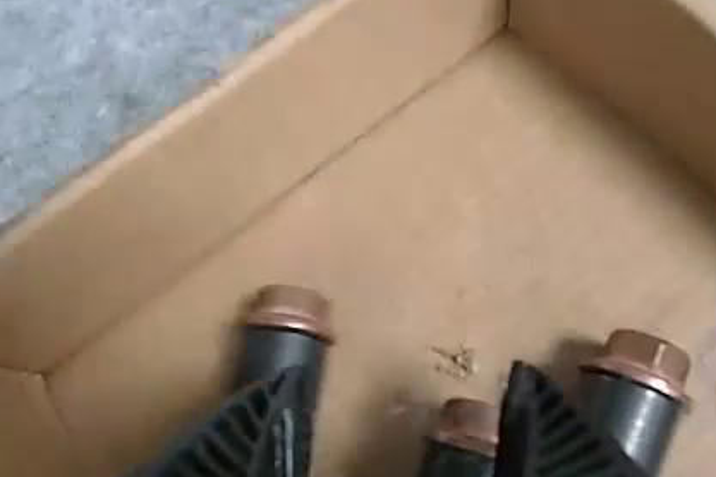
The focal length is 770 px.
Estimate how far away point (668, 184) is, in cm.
15.9
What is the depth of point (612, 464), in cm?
9.9
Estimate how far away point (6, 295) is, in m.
0.15
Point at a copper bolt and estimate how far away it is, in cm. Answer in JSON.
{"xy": [282, 307], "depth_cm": 14.4}
